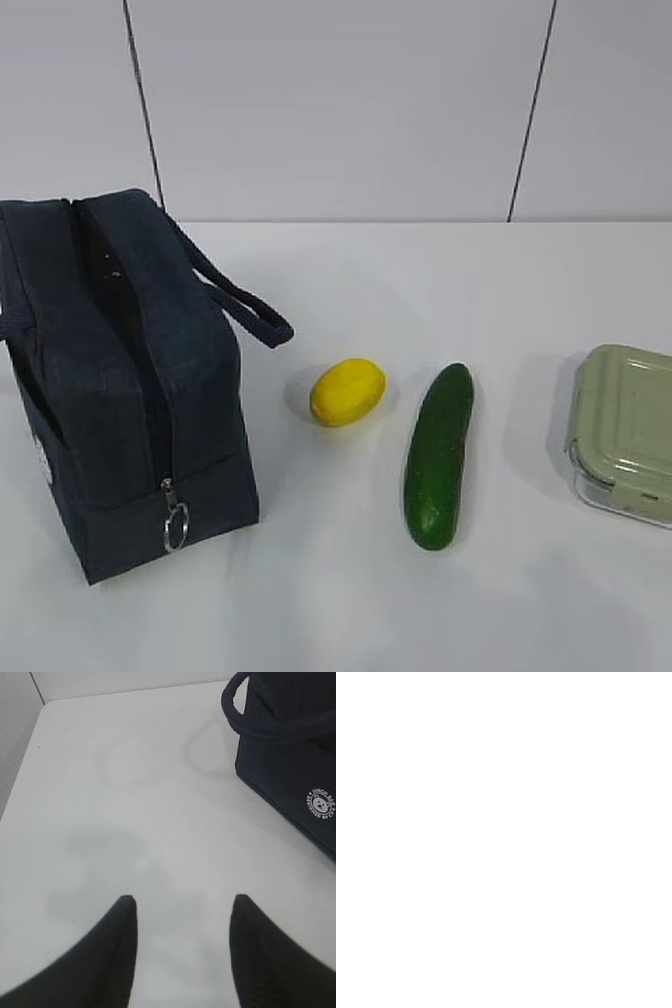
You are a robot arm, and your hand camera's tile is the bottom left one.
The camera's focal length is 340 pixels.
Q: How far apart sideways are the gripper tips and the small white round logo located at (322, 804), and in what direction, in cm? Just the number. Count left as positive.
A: -14.5
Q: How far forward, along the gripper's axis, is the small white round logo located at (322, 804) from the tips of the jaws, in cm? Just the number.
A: 24.2
